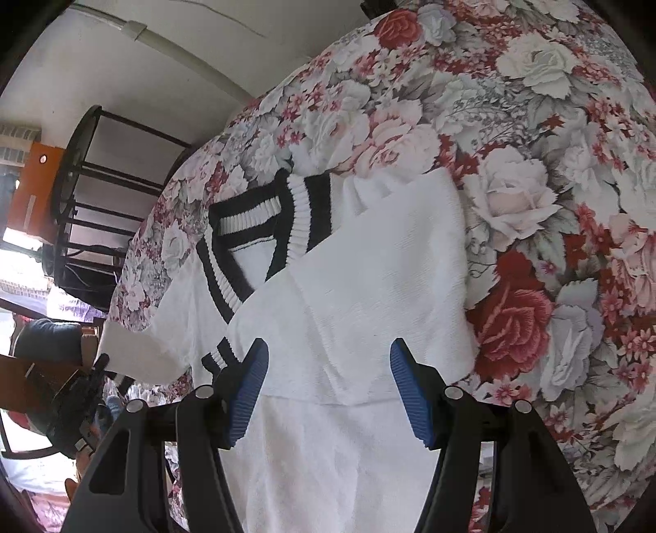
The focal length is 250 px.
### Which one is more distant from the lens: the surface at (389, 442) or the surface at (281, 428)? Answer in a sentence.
The surface at (281, 428) is further.

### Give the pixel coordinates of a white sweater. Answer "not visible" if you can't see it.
(349, 287)

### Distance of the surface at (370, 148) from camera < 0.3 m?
Yep.

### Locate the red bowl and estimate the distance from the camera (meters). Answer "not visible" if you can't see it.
not visible

